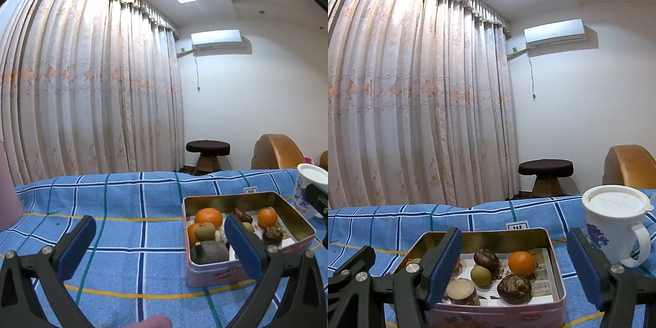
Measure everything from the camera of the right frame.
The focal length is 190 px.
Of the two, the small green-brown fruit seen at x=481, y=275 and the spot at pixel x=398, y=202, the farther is the spot at pixel x=398, y=202.
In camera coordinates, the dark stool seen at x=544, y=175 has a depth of 6 ft.
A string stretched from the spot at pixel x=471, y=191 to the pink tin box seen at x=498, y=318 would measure 6 ft.
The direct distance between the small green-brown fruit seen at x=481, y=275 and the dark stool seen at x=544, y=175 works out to 6 ft.
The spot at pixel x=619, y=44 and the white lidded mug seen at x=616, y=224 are 9 ft apart.
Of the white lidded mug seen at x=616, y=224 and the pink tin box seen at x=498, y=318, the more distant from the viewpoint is the white lidded mug.
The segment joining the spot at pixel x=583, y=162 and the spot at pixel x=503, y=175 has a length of 3 ft.
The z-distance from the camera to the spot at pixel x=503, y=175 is 8 ft.
